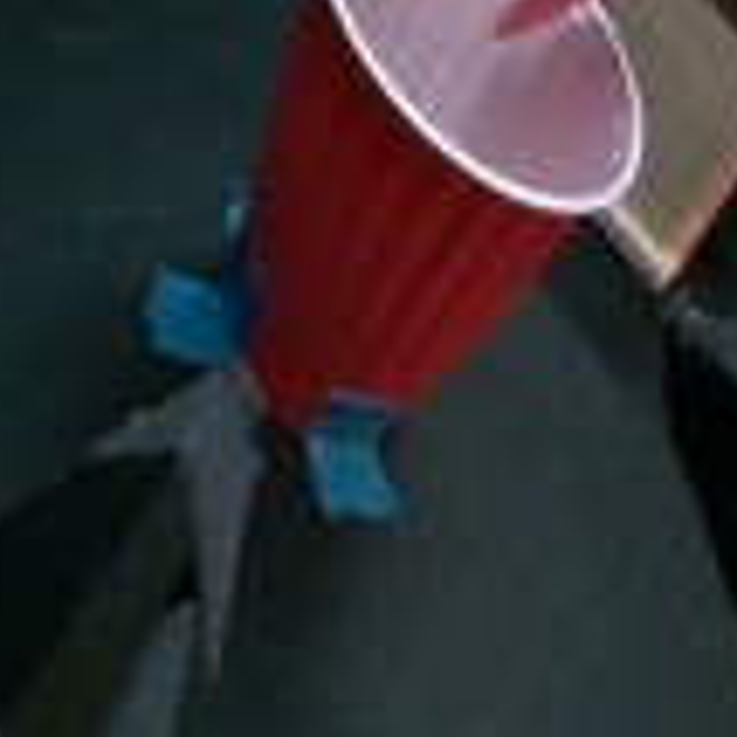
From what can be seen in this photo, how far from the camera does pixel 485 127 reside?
13.30 inches

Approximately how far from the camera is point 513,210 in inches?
10.01

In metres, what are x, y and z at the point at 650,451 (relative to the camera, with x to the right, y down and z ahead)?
(0.108, 0.023, 0.410)

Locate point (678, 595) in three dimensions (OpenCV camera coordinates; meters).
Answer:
(0.109, 0.060, 0.381)

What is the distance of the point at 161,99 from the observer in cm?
37.9

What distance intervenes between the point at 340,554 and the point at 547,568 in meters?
0.08

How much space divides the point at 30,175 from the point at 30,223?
1.5 centimetres

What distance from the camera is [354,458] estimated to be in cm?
33.5

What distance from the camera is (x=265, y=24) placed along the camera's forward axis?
42.3 centimetres

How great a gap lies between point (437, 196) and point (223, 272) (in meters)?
0.12

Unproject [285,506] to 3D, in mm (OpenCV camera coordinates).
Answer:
(-24, 29, 323)

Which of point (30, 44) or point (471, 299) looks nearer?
point (471, 299)

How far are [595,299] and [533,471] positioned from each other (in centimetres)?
8.5

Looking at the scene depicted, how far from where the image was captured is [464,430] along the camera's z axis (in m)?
0.37

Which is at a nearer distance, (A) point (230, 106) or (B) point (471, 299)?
(B) point (471, 299)

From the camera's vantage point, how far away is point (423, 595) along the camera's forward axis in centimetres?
33.1

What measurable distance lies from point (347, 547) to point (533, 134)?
10.8 centimetres

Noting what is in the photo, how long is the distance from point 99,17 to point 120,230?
0.244 ft

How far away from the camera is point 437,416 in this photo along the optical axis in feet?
1.21

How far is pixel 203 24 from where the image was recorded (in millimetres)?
407
